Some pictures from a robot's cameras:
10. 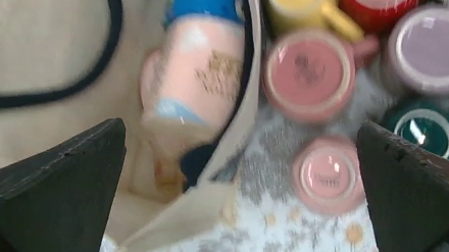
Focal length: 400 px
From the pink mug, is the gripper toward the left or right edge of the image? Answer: Left.
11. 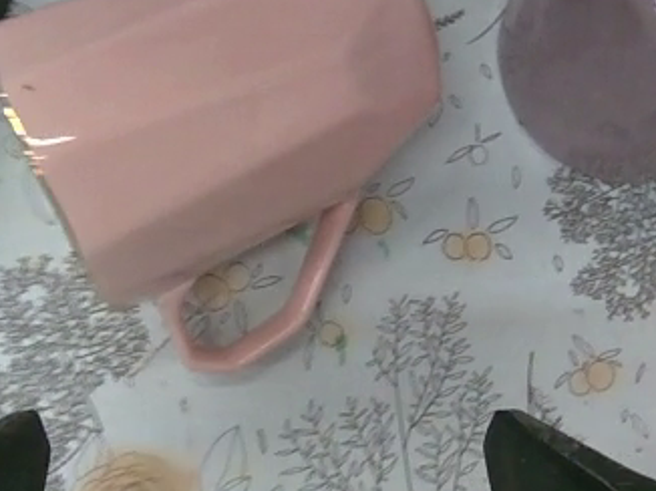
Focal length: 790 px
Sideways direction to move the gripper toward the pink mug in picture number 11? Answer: Left.
